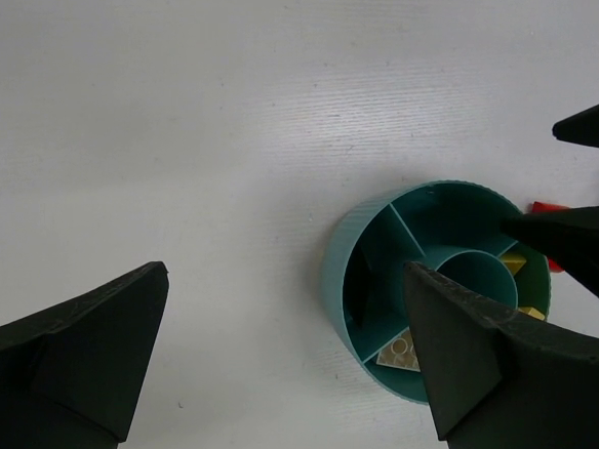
Tell me how far it is between pixel (596, 13) and pixel (37, 397).
Options: 20 inches | 9 inches | 7 inches | 14 inches
Answer:
20 inches
Pixel (95, 109) — depth?
Options: 37 inches | 26 inches | 18 inches | 12 inches
Answer:
12 inches
Out of pixel (391, 275) and pixel (83, 316), which is closer in?
Options: pixel (83, 316) | pixel (391, 275)
Answer:
pixel (83, 316)
State how much farther from the camera pixel (375, 345) is than pixel (37, 397).
Options: 7 inches | 5 inches | 3 inches
Answer:
7 inches
